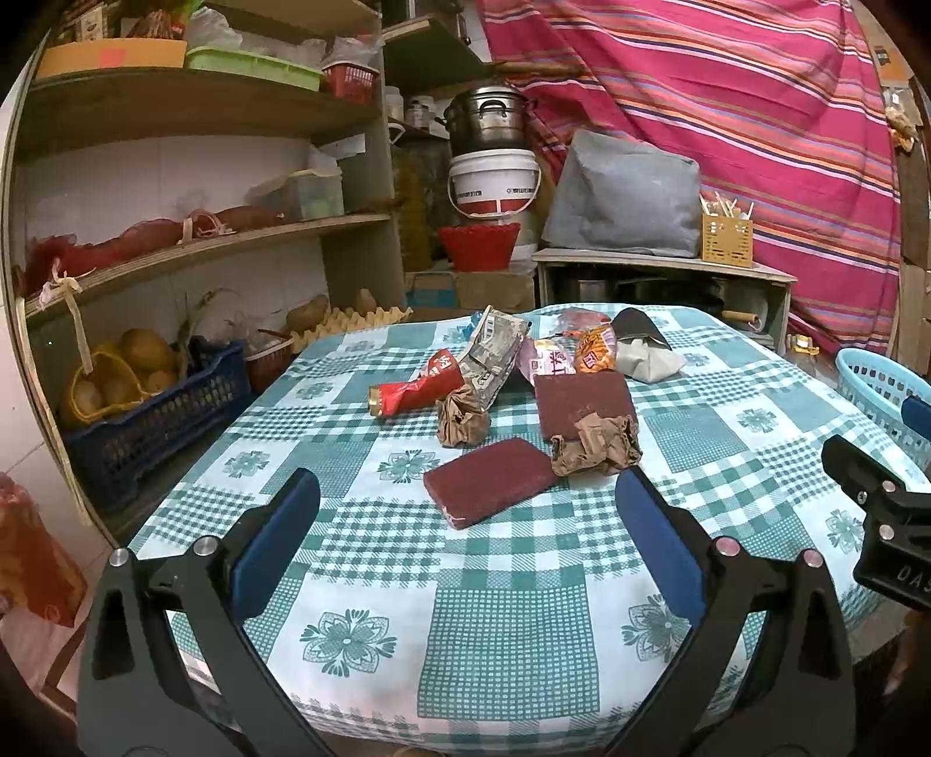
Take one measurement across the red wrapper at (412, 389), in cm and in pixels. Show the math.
True size ≈ 9.5 cm
Edges: (369, 412), (458, 365)
Size in pixels = √((458 − 369)² + (412 − 365)²) = 101 px
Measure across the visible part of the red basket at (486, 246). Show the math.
True size ≈ 18.8 cm
Edges: (446, 249), (514, 246)
Size in pixels = √((514 − 446)² + (249 − 246)²) = 68 px
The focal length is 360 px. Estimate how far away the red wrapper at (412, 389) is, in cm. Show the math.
Distance from the camera = focal length × true size ÷ size in pixels = 360 × 9.5 ÷ 101 = 33.9 cm
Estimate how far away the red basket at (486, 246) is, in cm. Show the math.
Distance from the camera = focal length × true size ÷ size in pixels = 360 × 18.8 ÷ 68 = 99.5 cm
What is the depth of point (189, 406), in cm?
41.8
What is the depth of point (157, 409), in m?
0.361
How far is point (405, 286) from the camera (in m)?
0.951
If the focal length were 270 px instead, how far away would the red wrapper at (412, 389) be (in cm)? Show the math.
Distance from the camera = focal length × true size ÷ size in pixels = 270 × 9.5 ÷ 101 = 25.4 cm
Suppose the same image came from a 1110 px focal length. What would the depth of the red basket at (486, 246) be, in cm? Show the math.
Distance from the camera = focal length × true size ÷ size in pixels = 1110 × 18.8 ÷ 68 = 306.9 cm
